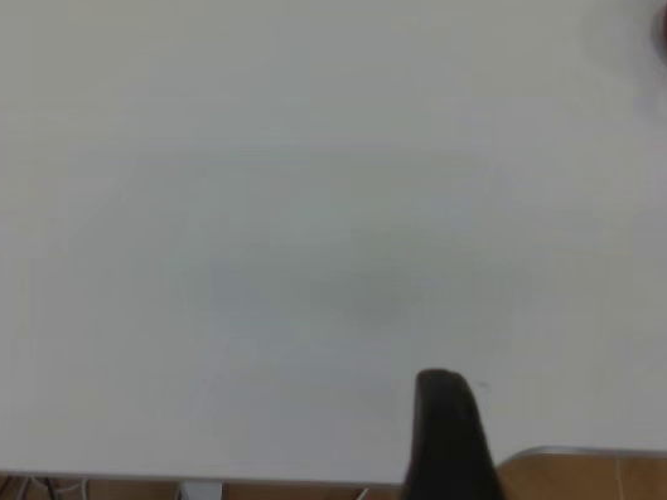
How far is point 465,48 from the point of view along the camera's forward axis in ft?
1.893

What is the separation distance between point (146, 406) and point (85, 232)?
0.127 m

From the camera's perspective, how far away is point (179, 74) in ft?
1.848

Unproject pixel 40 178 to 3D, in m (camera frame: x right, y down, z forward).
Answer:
(-0.198, -0.049, 0.523)

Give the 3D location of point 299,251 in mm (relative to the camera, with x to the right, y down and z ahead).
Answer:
(-22, 1, 502)

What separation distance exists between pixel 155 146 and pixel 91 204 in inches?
2.37

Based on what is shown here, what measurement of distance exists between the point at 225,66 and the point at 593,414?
0.345 metres

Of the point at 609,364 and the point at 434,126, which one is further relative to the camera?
the point at 434,126

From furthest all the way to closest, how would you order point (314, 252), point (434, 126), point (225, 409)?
point (434, 126) > point (314, 252) > point (225, 409)

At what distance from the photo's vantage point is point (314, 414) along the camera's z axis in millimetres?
454

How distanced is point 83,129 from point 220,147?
0.319ft

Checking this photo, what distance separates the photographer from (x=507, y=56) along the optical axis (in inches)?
22.61

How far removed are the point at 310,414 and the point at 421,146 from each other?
20.4cm

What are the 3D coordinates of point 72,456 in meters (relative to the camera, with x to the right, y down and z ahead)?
(-0.149, 0.118, 0.442)

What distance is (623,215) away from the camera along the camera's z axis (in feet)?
1.693

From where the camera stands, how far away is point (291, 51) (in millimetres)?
574

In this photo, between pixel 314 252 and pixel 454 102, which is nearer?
pixel 314 252

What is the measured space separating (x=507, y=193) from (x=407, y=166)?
69 mm

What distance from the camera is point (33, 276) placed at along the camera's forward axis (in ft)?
1.610

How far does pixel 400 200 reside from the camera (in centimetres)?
52.0

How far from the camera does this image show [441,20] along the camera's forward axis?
0.588m

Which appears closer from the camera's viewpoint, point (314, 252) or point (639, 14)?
point (314, 252)

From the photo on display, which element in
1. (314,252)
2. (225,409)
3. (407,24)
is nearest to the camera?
(225,409)
